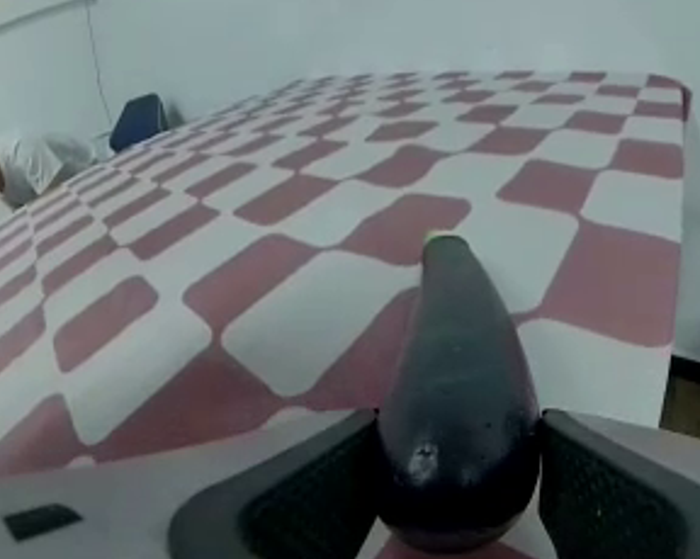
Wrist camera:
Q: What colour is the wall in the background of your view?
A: Pale greyish white
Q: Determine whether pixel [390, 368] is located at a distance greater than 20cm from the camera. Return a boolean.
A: False
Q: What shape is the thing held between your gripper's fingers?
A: Elongated, wider at one end
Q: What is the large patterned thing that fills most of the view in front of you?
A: It is a table covered with a checkered tablecloth.
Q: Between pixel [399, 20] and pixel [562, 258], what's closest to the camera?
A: Pixel [562, 258].
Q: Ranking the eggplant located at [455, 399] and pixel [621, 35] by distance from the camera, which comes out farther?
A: Pixel [621, 35].
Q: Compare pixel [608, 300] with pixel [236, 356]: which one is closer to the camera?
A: Pixel [608, 300].
